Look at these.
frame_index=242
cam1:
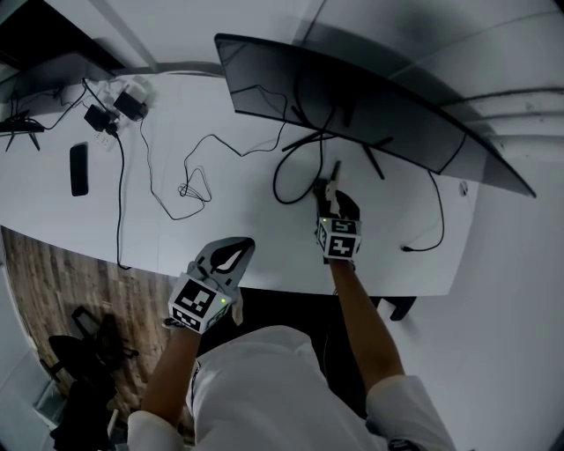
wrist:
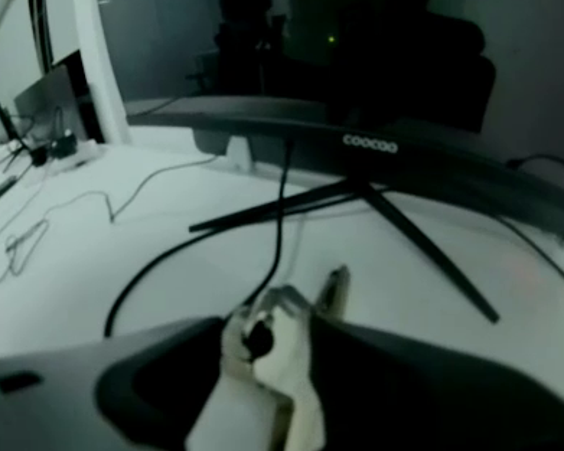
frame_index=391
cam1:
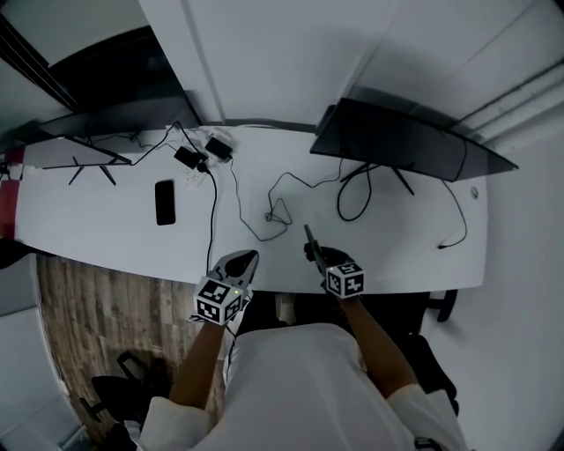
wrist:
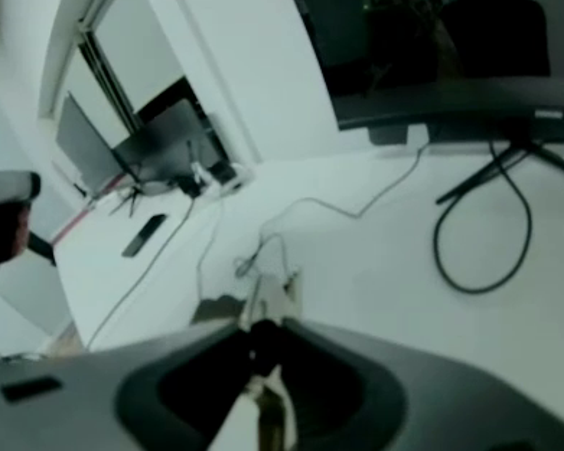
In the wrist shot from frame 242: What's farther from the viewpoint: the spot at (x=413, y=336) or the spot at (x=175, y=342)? It's the spot at (x=413, y=336).
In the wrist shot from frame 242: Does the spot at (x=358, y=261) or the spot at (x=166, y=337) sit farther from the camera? The farther one is the spot at (x=358, y=261).
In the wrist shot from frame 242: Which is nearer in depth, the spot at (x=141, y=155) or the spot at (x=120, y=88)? The nearer one is the spot at (x=120, y=88).
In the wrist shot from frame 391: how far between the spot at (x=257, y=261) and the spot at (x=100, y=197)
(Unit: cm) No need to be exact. Looks like 180 centimeters.
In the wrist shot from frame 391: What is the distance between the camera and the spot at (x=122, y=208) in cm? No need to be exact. About 89 centimeters.
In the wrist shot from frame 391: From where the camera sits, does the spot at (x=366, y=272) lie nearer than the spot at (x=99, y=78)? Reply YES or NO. YES
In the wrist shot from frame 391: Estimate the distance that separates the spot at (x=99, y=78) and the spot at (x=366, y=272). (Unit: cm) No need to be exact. I get 160 centimeters.
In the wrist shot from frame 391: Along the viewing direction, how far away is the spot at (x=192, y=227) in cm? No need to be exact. Roughly 48 centimeters.
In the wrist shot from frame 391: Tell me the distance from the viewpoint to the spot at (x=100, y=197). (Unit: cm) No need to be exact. Close to 140 centimeters.
